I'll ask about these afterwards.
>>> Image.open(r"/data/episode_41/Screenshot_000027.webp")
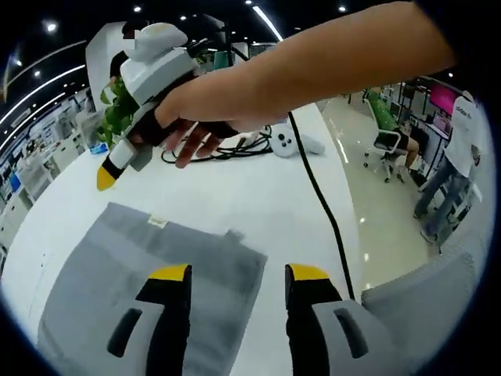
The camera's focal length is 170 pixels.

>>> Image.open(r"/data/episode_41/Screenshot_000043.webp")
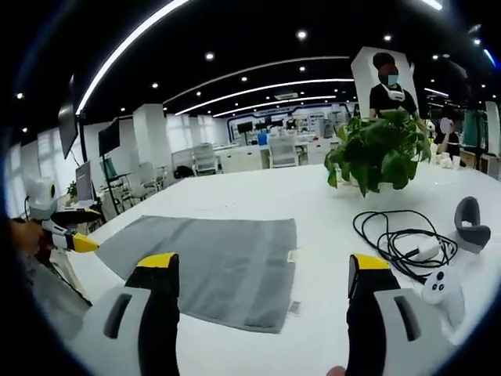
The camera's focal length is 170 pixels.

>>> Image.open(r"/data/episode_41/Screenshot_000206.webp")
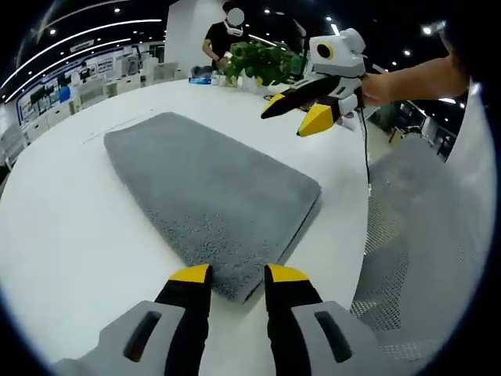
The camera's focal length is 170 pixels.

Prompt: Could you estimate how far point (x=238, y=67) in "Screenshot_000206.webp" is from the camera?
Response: around 60.9 cm

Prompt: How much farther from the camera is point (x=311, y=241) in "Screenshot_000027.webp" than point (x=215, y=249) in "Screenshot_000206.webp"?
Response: 7.9 cm

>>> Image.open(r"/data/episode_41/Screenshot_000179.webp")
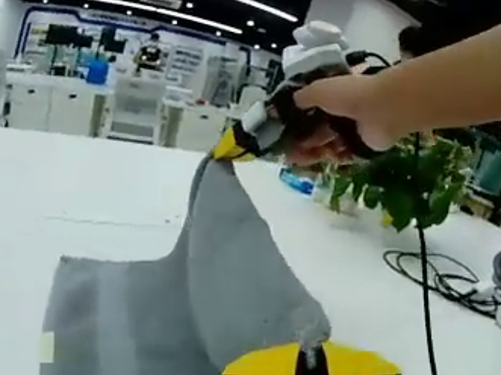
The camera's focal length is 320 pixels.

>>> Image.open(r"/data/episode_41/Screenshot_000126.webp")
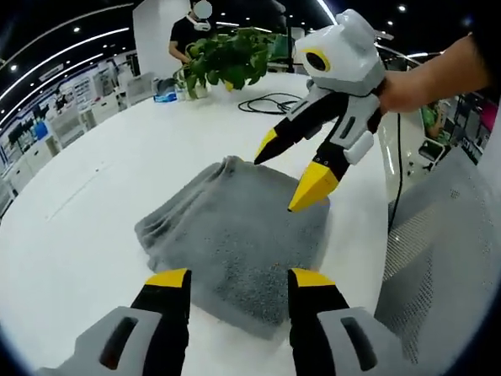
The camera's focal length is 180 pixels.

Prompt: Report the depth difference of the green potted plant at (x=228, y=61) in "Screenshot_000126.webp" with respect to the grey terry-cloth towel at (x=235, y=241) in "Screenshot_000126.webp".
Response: around 32.7 cm

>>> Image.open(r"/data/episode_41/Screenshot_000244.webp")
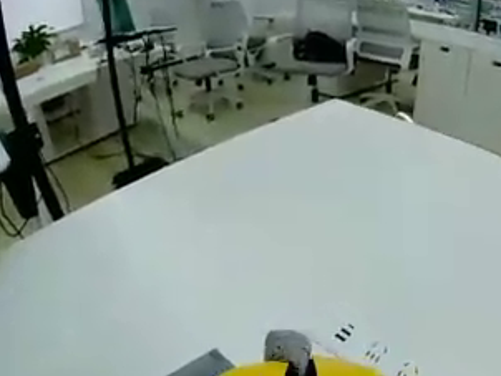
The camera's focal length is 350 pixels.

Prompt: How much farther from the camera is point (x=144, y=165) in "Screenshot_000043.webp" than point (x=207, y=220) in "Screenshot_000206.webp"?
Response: 298.9 cm

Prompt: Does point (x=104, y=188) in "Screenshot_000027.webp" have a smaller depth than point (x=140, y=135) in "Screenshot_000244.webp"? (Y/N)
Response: Y

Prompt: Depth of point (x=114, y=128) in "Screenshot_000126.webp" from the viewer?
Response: around 55.2 cm

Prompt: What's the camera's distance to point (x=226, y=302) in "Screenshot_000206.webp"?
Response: around 11.5 cm

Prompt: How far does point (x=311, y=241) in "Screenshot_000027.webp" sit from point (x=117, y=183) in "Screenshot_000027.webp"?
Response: around 45.4 cm

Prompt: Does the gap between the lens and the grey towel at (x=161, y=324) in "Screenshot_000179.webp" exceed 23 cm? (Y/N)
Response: Y

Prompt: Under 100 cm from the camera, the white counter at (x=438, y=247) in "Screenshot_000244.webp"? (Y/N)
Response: Y

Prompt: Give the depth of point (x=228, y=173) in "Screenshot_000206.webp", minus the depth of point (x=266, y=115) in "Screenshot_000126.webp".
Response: -29.2 cm

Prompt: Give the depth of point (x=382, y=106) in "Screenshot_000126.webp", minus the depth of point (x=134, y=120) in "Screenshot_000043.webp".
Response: -366.1 cm

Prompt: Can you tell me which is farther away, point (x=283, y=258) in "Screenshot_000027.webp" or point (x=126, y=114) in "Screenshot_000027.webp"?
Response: point (x=126, y=114) in "Screenshot_000027.webp"

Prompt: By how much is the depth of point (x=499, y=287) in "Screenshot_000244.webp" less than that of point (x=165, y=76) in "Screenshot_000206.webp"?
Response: 161.9 cm

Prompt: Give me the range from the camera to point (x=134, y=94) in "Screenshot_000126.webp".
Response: around 191.4 cm

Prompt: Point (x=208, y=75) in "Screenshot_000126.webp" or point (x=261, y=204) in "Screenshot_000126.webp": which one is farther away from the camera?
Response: point (x=208, y=75) in "Screenshot_000126.webp"

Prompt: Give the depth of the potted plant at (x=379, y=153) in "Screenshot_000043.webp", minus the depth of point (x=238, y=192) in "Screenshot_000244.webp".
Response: -26.2 cm

